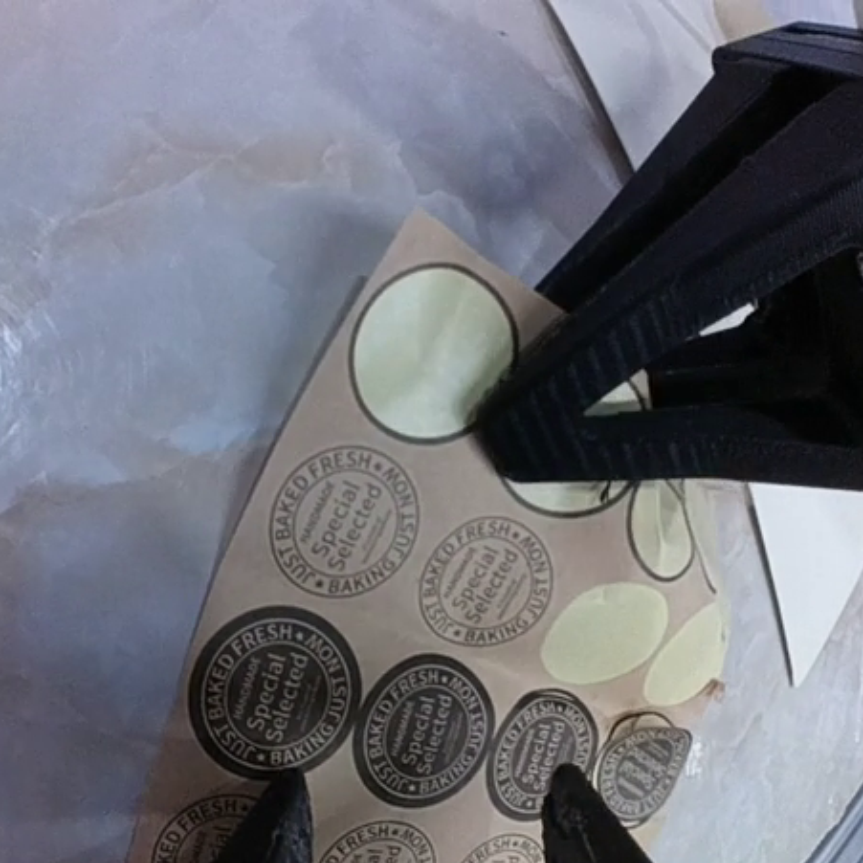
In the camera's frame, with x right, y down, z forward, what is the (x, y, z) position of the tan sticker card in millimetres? (1, 28, 109)
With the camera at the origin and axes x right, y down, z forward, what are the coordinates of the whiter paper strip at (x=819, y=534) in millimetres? (133, 25, 197)
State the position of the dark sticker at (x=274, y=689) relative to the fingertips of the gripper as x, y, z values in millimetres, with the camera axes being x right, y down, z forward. (-23, -17, 1)
